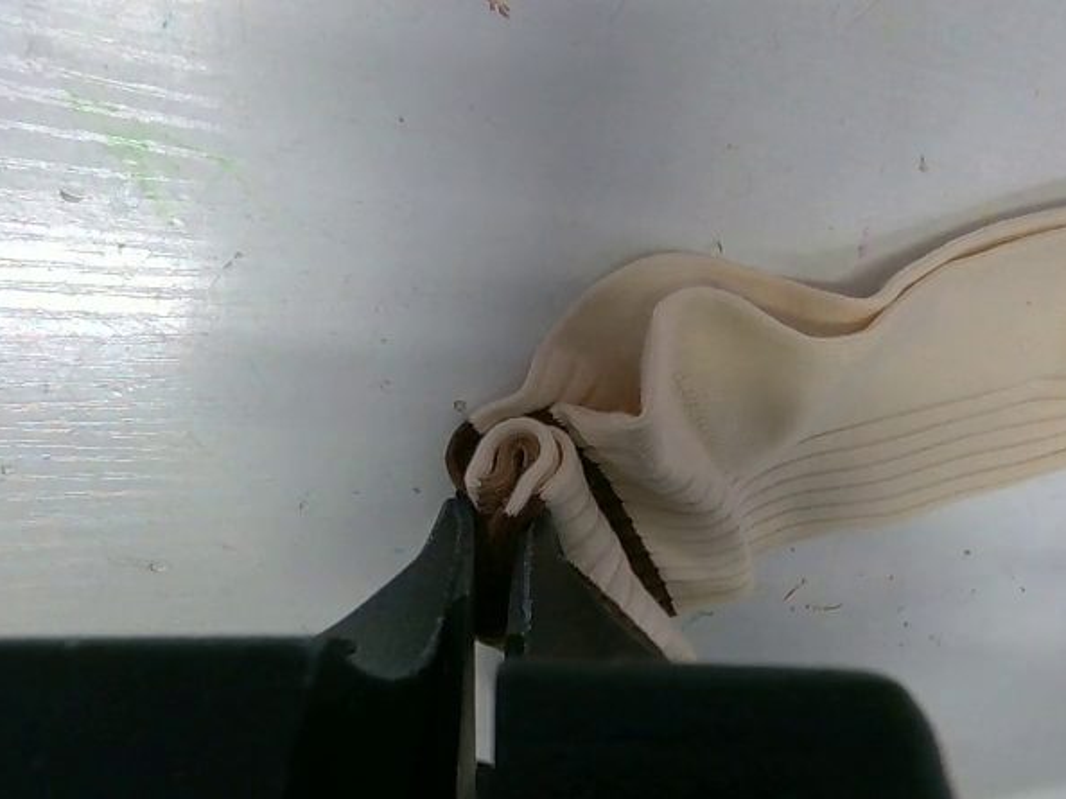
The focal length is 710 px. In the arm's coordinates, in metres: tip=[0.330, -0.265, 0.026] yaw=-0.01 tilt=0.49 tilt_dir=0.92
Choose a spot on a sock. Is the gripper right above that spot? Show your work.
Sock: at (756, 412)
Going straight down, the gripper lands at: (489, 478)
Offset right in the picture: about 0.059 m
Offset up in the picture: about 0.016 m
Picture right, in the arm's axes = (cos(yaw), sin(yaw)) = (cos(-0.01), sin(-0.01)) = (1.000, -0.010)
Picture up, in the arm's axes = (-sin(yaw), cos(yaw)) = (0.010, 1.000)
Move = offset right * picture right + offset up * picture up = 0.059 * (1.000, -0.010) + 0.016 * (0.010, 1.000) = (0.059, 0.015) m
Goal = tip + move = (0.330, -0.265) + (0.059, 0.015) = (0.389, -0.250) m
Distance to move = sqrt(0.059^2 + 0.015^2) = 0.061 m
Lined up (within 0.02 m)? 0.061 >= 0.02, so no
